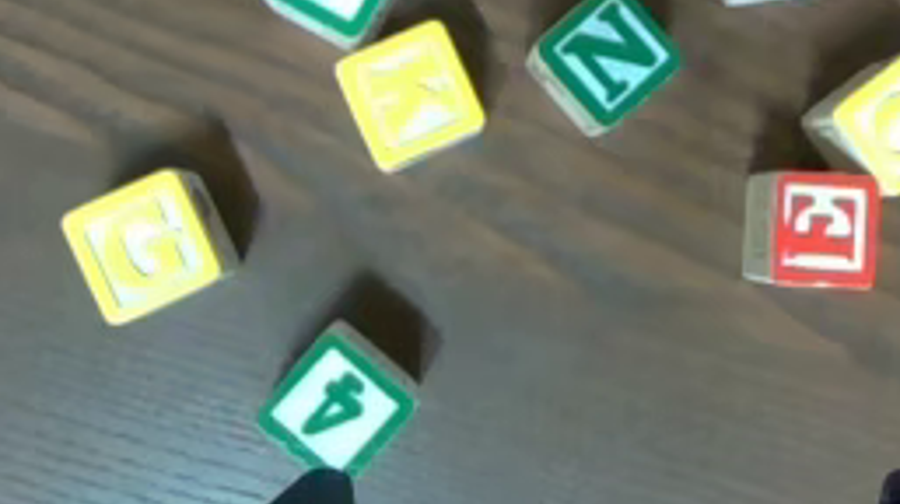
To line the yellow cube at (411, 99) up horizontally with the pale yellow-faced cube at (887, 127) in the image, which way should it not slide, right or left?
left
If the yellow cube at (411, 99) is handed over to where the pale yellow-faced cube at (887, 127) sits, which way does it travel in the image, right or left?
right
